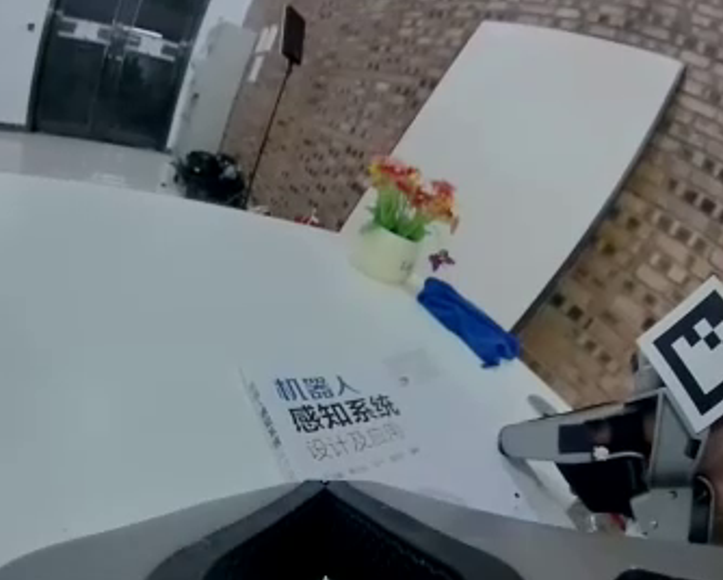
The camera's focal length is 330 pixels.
The estimated depth of the spot at column 457, row 340 from the camera is 467 millimetres.
The range from the camera to the spot at column 53, row 377 is 145 millimetres.
Comparing how far the spot at column 503, row 466 and the spot at column 293, row 31 are from the camera, the farther is the spot at column 293, row 31.
The difference in camera distance, the spot at column 310, row 111 minus the spot at column 161, row 442, is 2202 millimetres.
